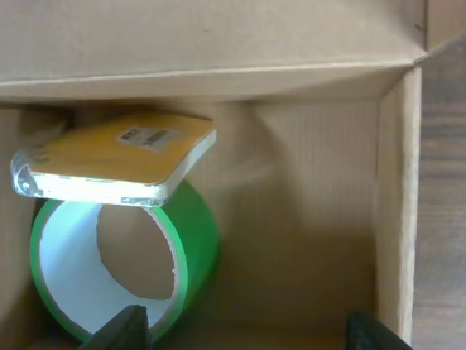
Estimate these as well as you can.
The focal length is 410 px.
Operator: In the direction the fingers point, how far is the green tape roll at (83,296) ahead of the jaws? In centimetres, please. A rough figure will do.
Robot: 11
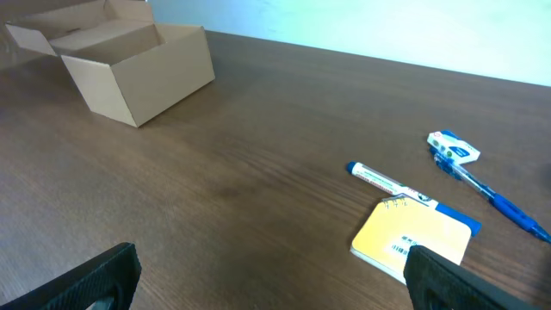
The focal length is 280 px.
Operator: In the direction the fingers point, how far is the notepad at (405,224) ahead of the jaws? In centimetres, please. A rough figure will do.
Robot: 14
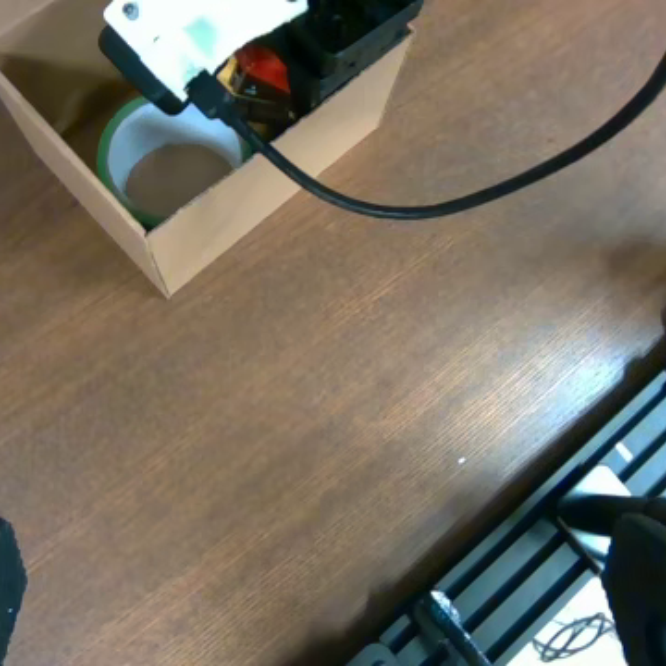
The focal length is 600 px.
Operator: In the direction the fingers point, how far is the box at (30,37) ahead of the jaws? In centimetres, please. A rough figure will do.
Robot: 29
